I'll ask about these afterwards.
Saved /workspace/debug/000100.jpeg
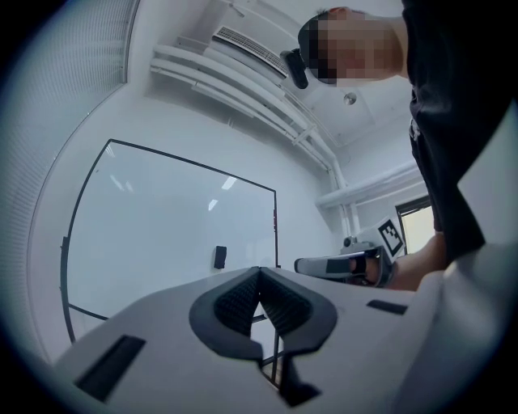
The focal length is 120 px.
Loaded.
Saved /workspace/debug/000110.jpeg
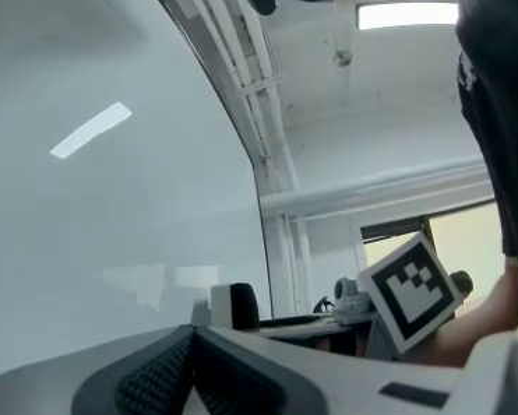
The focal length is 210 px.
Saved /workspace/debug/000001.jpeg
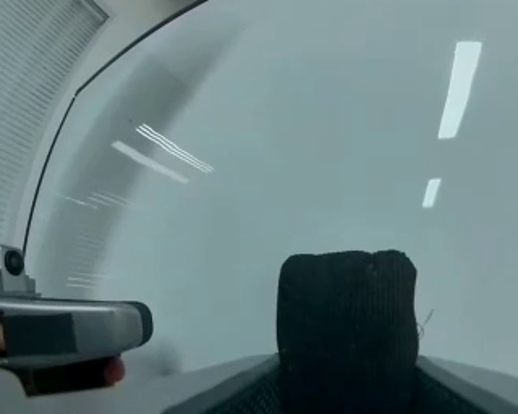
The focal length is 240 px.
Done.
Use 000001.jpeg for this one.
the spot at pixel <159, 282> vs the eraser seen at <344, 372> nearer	the eraser seen at <344, 372>
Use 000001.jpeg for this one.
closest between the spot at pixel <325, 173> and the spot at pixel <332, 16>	the spot at pixel <325, 173>
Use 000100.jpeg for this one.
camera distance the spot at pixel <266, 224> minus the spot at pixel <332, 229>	-119.7 cm
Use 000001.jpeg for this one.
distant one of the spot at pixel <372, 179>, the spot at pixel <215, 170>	the spot at pixel <215, 170>
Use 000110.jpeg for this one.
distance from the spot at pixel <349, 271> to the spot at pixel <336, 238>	38.5 cm
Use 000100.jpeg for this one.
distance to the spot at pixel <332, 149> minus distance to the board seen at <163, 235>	165.5 cm
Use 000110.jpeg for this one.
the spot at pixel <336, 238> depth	236.9 cm
